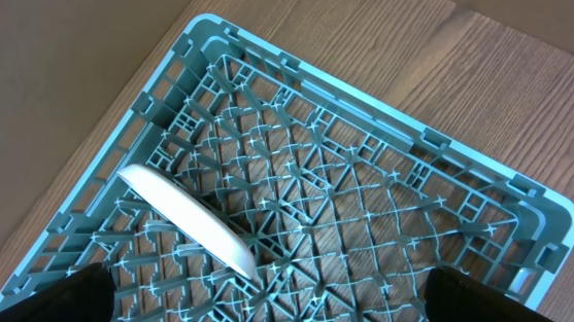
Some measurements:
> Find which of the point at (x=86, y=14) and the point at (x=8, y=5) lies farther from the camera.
point at (x=86, y=14)
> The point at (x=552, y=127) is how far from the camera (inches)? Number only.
17.1
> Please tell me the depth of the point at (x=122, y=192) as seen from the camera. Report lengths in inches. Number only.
19.0
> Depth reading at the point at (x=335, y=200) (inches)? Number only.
17.8
